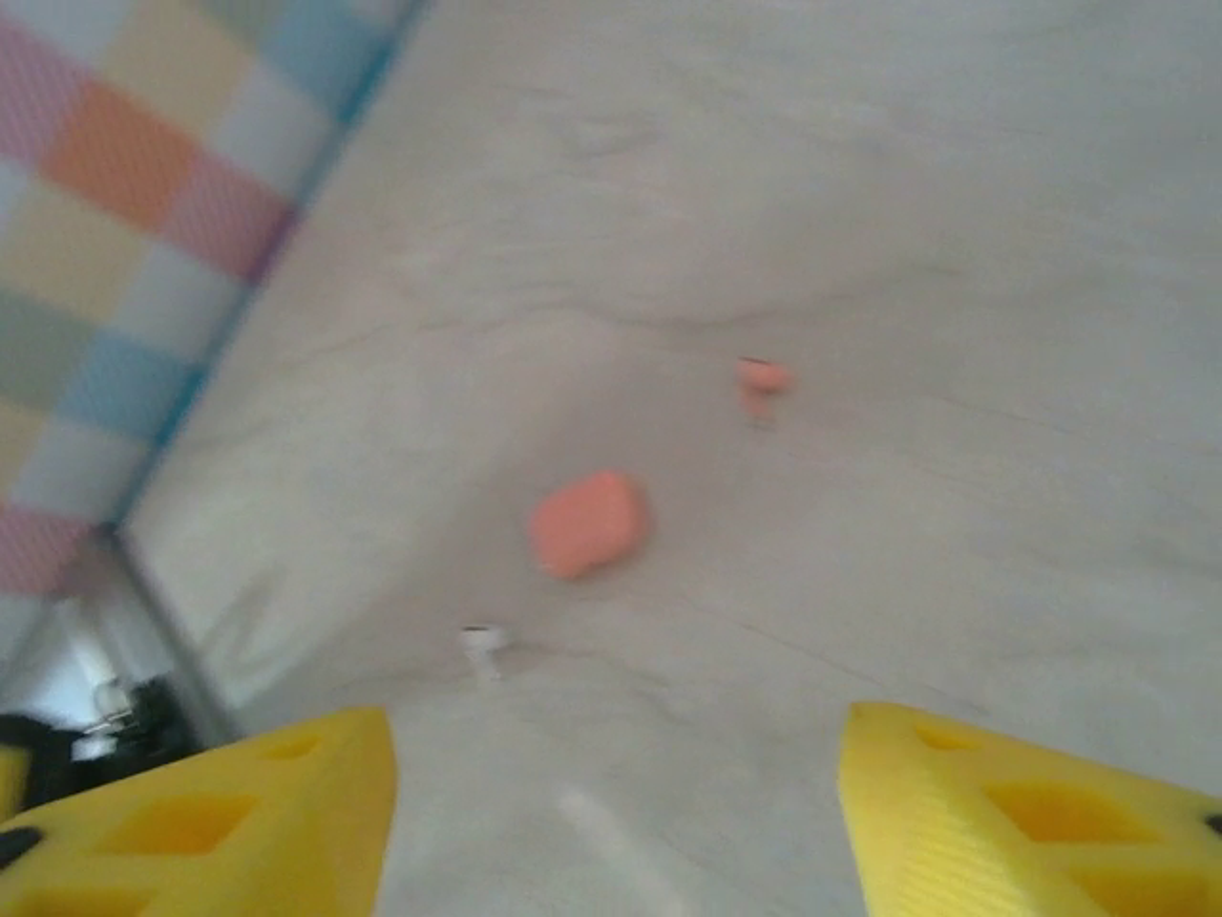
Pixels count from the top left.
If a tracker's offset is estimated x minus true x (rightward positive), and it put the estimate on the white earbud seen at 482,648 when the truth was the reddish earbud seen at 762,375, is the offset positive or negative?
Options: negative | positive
negative
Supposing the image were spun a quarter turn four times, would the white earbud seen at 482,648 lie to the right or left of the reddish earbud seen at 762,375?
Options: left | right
left
